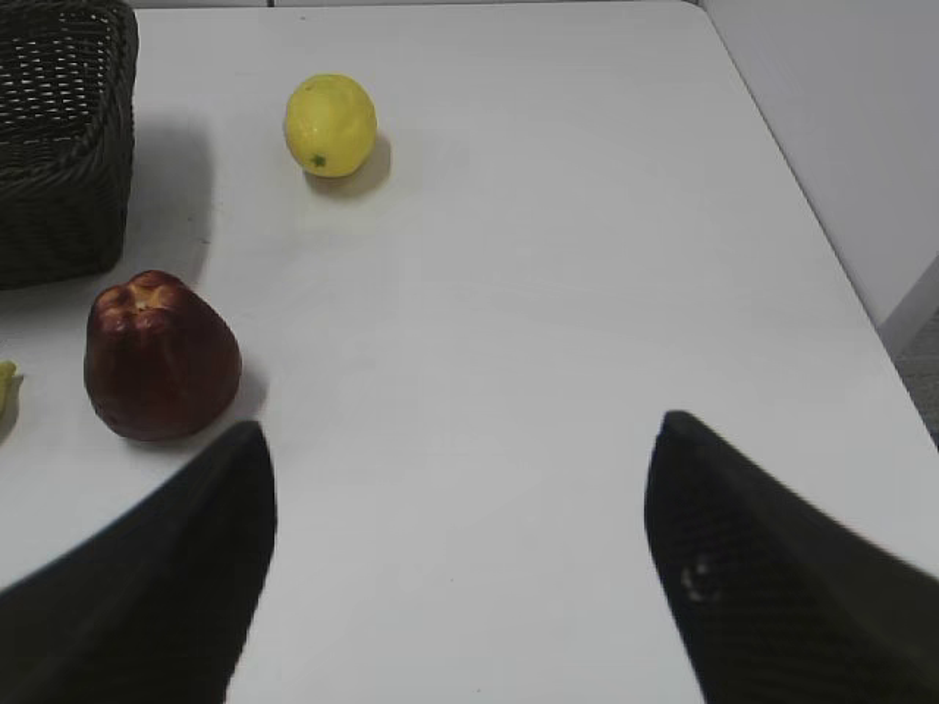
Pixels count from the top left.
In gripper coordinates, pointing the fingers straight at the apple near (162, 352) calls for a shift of 0.13 metres to the left and 0.07 metres down.
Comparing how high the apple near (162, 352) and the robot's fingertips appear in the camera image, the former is higher.
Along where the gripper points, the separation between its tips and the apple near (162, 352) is 0.19 metres.
